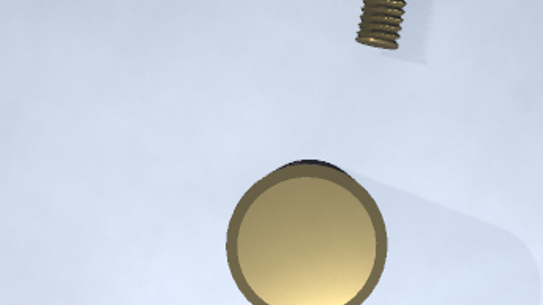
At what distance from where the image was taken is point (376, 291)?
1.461ft

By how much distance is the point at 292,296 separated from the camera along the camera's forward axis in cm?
31.3

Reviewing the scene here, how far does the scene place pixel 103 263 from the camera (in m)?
0.451

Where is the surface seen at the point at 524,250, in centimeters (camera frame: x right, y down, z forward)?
(11.8, 4.6, 44.2)

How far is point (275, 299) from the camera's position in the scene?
1.027ft

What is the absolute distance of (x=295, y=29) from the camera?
17.57 inches

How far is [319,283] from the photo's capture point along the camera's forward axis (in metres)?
0.312

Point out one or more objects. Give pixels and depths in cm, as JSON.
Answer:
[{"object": "can", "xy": [307, 244], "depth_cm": 31.2}]

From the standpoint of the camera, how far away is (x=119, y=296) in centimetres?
45.1

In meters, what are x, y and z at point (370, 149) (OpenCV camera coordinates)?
(0.046, -0.001, 0.445)

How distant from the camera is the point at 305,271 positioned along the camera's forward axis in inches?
12.31
